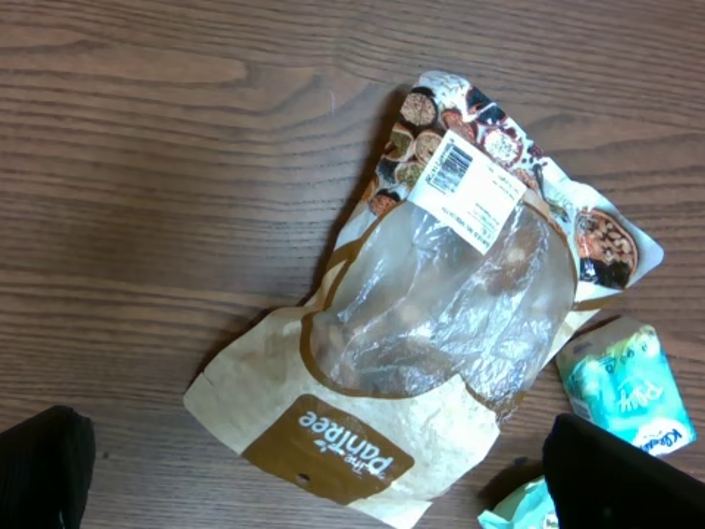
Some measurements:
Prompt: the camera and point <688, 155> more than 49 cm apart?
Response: nope

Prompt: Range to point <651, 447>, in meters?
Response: 0.266

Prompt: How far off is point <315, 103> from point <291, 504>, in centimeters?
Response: 22.7

